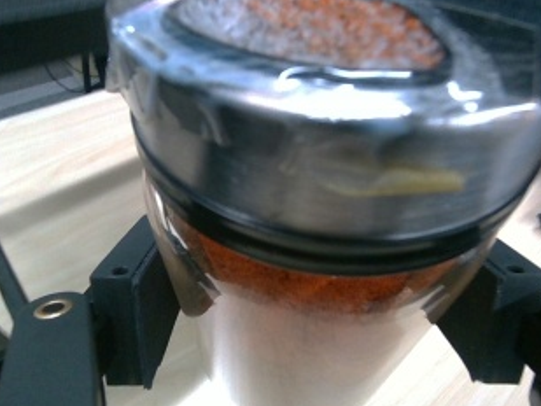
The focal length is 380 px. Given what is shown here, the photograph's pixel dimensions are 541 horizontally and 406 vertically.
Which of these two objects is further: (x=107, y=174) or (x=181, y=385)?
(x=107, y=174)

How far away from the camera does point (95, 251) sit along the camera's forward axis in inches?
11.08

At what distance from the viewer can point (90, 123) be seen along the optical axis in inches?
15.01

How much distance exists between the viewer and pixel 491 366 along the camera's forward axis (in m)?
0.075

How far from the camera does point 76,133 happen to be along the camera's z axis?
0.368m

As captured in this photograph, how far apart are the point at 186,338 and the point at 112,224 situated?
115 mm

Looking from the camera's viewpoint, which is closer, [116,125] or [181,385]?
[181,385]

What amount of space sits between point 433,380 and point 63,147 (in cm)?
36.1

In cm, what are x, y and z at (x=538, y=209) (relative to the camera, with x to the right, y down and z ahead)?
(25.2, 0.6, 36.1)

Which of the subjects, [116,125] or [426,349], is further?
[116,125]

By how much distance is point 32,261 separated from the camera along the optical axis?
269mm

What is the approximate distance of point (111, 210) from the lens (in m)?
0.308

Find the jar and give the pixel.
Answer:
(330, 186)

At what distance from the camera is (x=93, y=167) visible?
340mm

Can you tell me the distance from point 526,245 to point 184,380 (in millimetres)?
301

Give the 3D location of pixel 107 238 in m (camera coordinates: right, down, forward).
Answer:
(-0.125, 0.028, 0.289)

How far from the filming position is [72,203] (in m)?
0.309

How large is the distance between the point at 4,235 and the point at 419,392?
314 millimetres
